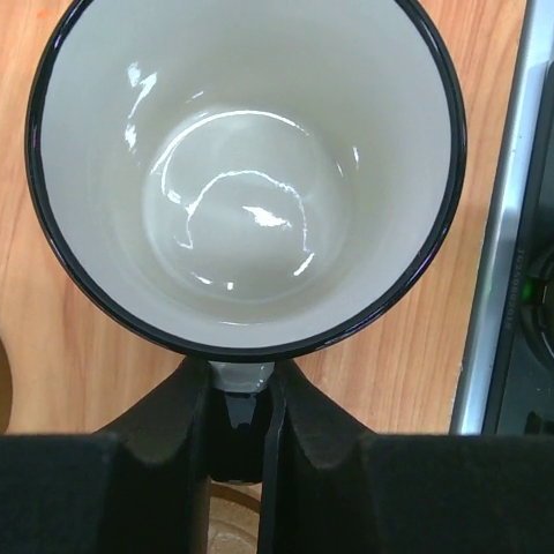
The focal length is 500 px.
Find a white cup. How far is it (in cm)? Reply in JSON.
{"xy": [245, 126], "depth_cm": 12.9}
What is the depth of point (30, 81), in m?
0.201
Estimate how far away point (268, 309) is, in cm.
12.2
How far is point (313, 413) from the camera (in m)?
0.086
